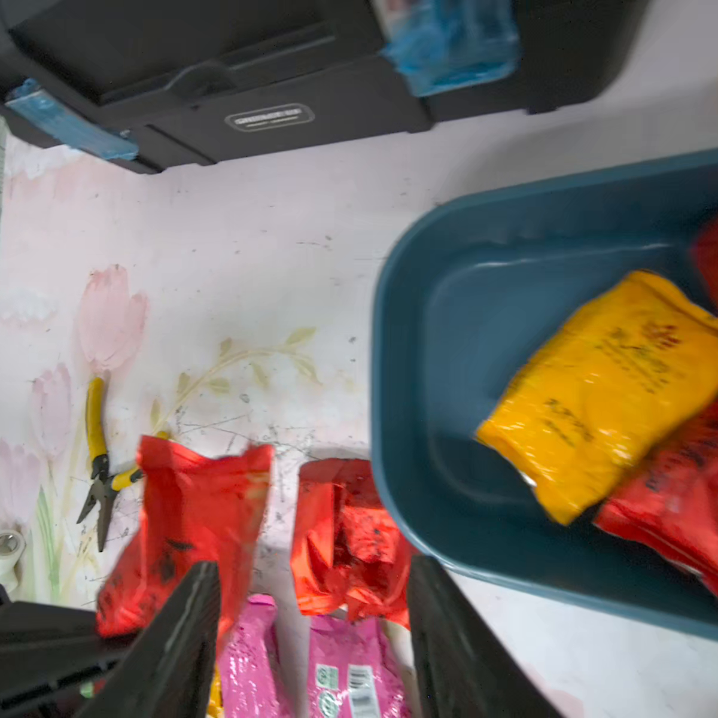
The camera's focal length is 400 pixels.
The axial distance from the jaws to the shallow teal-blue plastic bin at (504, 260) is 17.3 cm.
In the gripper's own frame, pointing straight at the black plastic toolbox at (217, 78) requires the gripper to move up.
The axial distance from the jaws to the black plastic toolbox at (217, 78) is 19.4 cm.
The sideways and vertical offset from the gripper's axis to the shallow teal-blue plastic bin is 11.3 cm to the right and 2.7 cm up.
